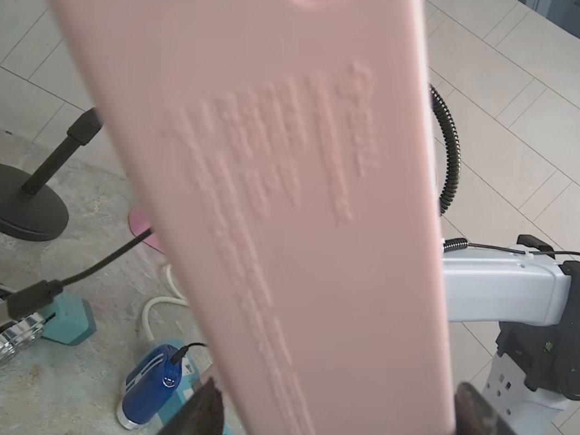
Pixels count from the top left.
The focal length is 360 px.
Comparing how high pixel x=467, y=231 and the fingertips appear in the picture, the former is higher.
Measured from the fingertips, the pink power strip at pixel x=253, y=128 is 7 cm away.
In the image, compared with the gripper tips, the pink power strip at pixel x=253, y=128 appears higher.
